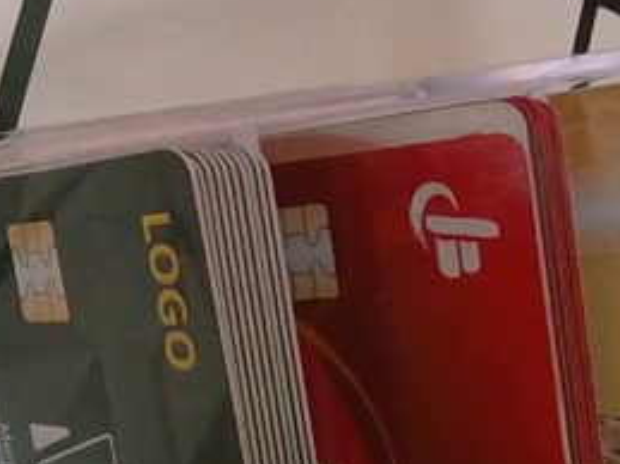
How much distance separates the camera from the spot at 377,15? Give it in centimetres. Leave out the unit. 16.1
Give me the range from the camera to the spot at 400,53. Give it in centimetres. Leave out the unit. 16.4
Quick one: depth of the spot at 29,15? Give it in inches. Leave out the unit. 5.3
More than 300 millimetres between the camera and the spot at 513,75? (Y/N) N
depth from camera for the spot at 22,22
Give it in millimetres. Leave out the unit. 133
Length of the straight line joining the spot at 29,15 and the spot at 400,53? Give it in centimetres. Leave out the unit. 6.3
